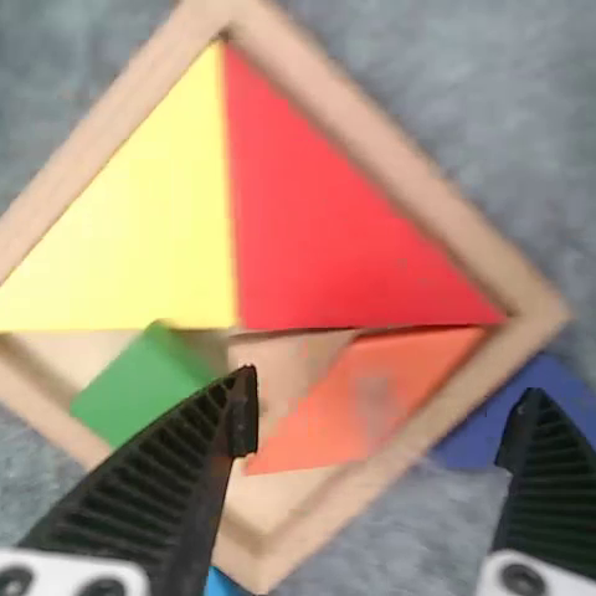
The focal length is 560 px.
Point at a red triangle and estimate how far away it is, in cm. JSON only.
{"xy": [328, 257], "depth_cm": 14.0}
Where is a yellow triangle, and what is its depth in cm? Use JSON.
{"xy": [137, 253], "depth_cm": 13.9}
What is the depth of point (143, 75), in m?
0.130
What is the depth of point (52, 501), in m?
0.165
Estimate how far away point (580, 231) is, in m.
0.151
